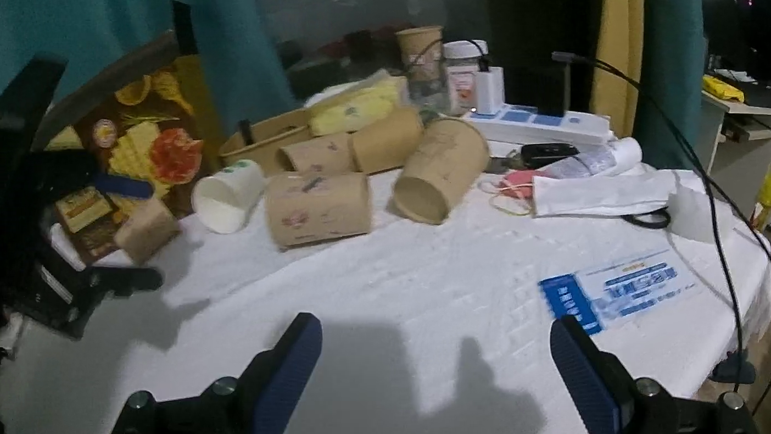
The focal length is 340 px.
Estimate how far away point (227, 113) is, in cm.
46.6
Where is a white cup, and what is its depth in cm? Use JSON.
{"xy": [223, 199], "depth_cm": 33.8}
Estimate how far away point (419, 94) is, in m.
0.51
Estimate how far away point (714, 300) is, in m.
0.18
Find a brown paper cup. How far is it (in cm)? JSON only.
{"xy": [451, 154], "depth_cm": 29.2}
